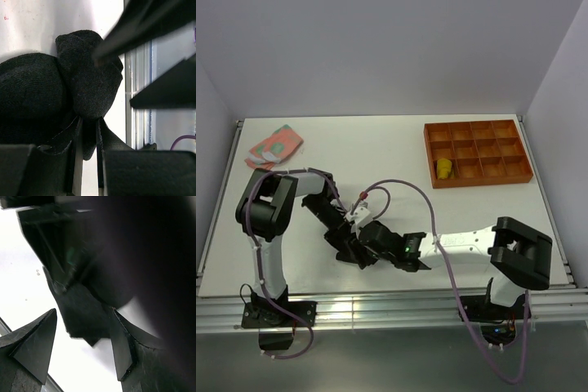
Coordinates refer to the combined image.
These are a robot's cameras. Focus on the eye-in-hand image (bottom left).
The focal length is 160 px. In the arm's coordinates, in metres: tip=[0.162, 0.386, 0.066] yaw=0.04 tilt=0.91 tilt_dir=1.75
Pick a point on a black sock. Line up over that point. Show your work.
Black sock: pixel (82, 314)
Spot straight below the gripper: (85, 311)
Gap right in the image ≈ -0.003 m
Gap up in the image ≈ -0.003 m
Image right, in the arm's axes = (cos(yaw), sin(yaw)) = (cos(0.04), sin(0.04)) = (0.999, 0.040)
Image up, in the arm's axes = (-sin(yaw), cos(yaw)) = (-0.040, 0.999)
Move = gap right × image right + gap up × image up = -0.003 × (0.999, 0.040) + (-0.003) × (-0.040, 0.999) = (-0.003, -0.003) m
New position = tip + move = (0.162, 0.386) + (-0.003, -0.003) = (0.159, 0.383) m
Distance to move = √((-0.003)² + (-0.003)²) = 0.004 m
Already lined up (within 0.02 m)? 0.004 < 0.02, so yes
